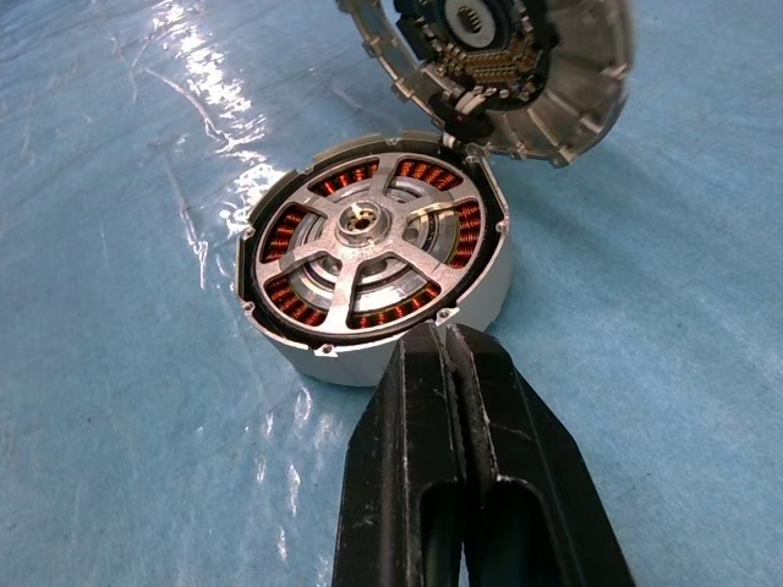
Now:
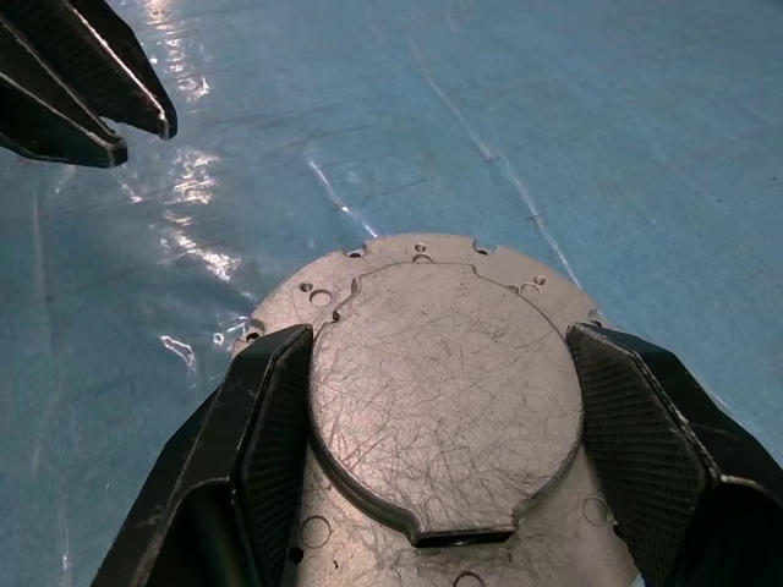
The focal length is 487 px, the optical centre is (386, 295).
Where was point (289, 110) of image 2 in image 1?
[314, 63]
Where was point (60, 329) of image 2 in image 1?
[198, 217]
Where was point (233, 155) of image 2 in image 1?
[282, 100]
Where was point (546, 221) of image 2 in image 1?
hidden
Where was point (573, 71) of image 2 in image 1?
out of view
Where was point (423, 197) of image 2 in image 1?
hidden
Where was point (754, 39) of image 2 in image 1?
out of view
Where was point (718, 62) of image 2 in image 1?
out of view
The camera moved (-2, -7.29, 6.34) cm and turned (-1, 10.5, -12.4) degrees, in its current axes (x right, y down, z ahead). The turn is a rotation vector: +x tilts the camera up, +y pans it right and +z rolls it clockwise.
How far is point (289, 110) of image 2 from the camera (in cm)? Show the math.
Match in image 1: (314, 63)
Lens distortion: small
Without the rotation = (314, 63) rotated by (1, -10.5, 12.4) degrees = (275, 24)
Shift in y = 24 − 110 = -86 px
Pixels from centre = 24 − 295 = -271 px
Depth = (focal length × move down − pixels from centre × move ahead) ÷ shift = (487 × (-7.29) − (-271) × 6.34) ÷ (-86) = (-3550.23 − (-1718.14)) ÷ (-86) = -1832.09 ÷ (-86) = 21.3 cm
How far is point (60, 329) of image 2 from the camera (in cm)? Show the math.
Match in image 1: (198, 217)
Lens distortion: small
Without the rotation = (198, 217) rotated by (1, -10.5, 12.4) degrees = (111, 148)
Shift in y = 148 − 329 = -181 px
Pixels from centre = 148 − 295 = -147 px
Depth = (focal length × move down − pixels from centre × move ahead) ÷ shift = (487 × (-7.29) − (-147) × 6.34) ÷ (-181) = (-3550.23 − (-931.98)) ÷ (-181) = -2618.25 ÷ (-181) = 14.5 cm
